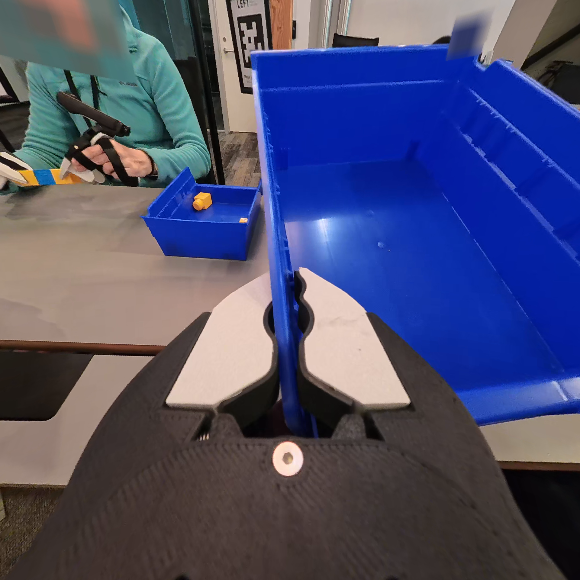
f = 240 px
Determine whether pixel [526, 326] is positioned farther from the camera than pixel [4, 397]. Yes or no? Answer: no
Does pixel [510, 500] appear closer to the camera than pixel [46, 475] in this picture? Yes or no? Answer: yes
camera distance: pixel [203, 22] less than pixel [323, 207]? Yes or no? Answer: no
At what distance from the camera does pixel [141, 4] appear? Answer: That's 331.4cm.
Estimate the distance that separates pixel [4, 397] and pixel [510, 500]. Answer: Around 52.7cm.
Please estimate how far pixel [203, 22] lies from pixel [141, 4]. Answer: Around 119.8cm, point to point.
